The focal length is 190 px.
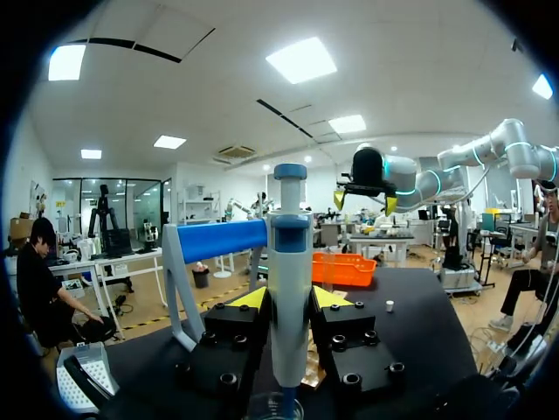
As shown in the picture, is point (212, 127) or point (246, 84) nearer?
point (246, 84)

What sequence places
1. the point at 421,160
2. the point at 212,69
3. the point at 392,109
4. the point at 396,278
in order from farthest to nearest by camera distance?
the point at 421,160
the point at 392,109
the point at 212,69
the point at 396,278

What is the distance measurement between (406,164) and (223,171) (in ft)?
18.88

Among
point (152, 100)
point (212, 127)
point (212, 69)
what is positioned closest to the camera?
point (212, 69)

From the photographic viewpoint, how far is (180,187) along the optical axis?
4.27m

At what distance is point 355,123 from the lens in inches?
113.93

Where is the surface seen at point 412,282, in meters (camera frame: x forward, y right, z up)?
(0.574, 0.485, -0.245)

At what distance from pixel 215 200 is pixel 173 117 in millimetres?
3223

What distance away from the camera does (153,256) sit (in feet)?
4.34

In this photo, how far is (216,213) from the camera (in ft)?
16.67

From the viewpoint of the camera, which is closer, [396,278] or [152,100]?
[396,278]

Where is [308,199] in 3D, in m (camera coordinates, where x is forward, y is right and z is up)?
(5.997, 0.670, 0.622)

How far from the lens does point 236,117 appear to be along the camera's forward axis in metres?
2.60

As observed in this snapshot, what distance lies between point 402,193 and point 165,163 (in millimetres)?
5467

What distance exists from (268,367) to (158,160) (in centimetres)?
525.7

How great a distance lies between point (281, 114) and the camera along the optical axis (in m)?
2.64

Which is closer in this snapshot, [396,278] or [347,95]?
[396,278]

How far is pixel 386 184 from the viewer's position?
0.36 metres

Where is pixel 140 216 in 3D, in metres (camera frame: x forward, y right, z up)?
(4.257, -4.434, 0.077)

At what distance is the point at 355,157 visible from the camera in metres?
0.38

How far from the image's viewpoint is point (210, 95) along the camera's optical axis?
1.90 metres

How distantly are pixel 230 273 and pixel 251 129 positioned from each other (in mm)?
2651

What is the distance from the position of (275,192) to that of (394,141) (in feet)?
13.78
